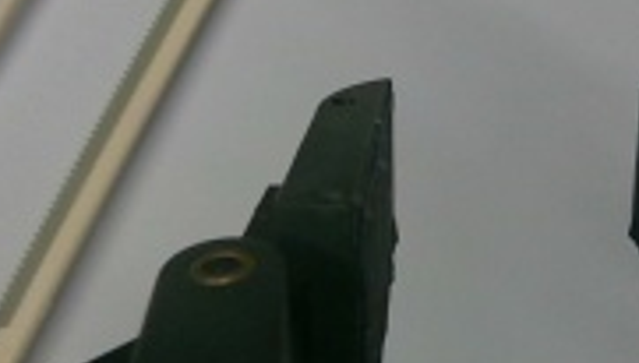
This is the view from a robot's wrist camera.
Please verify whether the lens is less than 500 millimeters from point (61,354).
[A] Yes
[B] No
A
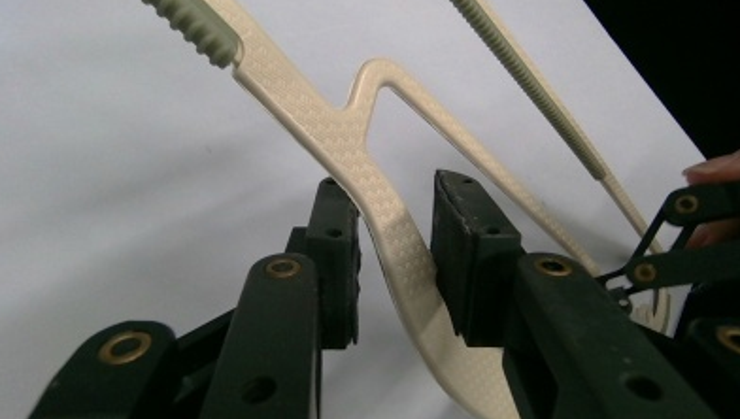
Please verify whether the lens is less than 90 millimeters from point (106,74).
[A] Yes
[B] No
B
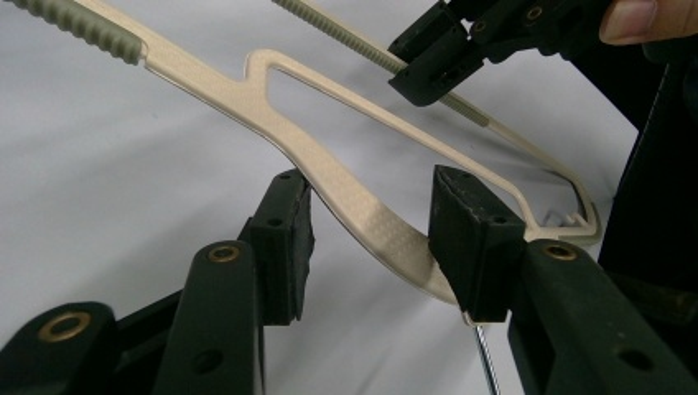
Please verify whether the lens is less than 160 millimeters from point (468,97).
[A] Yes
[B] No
B
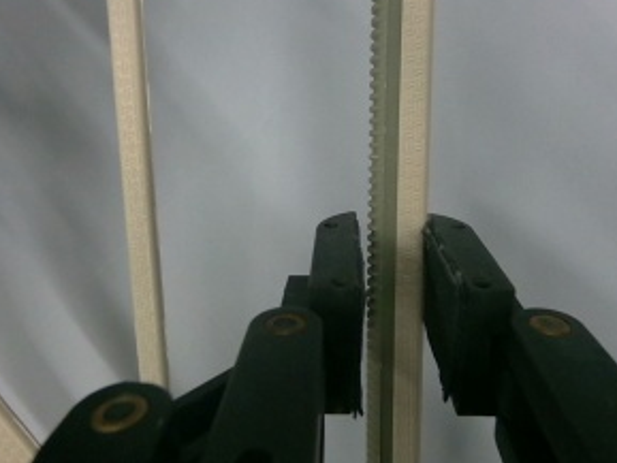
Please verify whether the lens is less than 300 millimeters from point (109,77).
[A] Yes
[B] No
A
